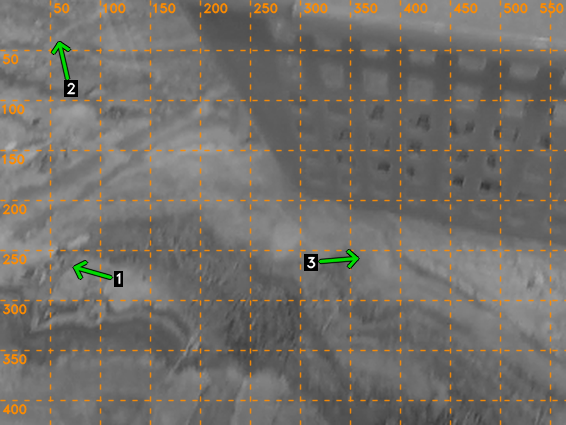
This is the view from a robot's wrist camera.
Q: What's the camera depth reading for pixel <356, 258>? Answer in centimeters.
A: about 20.2cm
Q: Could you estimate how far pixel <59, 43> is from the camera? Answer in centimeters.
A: about 29.7cm
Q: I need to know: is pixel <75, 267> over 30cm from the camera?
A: nope
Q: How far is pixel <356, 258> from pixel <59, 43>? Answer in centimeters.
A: about 18.7cm
